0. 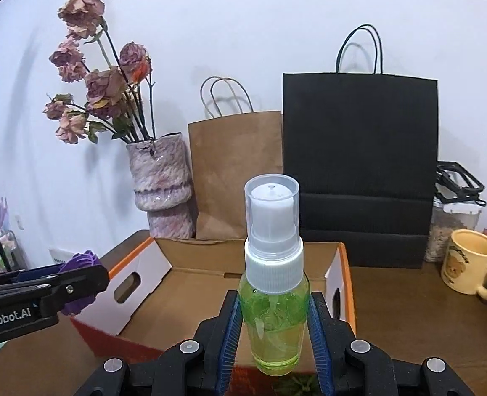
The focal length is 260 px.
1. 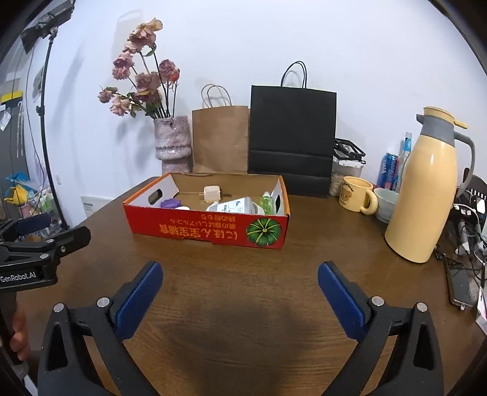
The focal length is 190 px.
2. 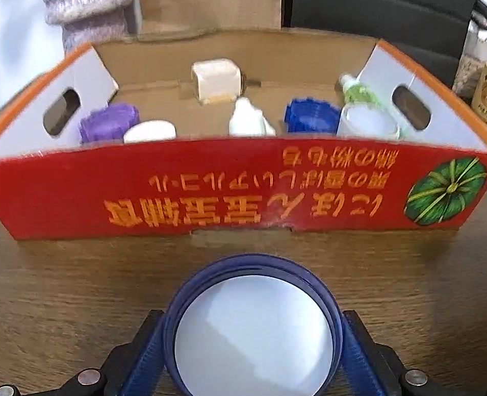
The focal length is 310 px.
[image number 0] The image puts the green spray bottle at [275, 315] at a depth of 97 millimetres.
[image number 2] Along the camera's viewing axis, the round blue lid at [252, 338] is 109 millimetres out.
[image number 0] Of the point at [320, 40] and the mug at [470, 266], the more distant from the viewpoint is the point at [320, 40].
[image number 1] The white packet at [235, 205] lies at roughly 339 millimetres from the camera.
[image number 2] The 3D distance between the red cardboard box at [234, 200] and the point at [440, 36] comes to 395 millimetres.
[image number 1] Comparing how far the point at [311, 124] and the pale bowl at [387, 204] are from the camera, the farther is the point at [311, 124].
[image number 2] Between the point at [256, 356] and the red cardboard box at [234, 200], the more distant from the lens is the red cardboard box at [234, 200].
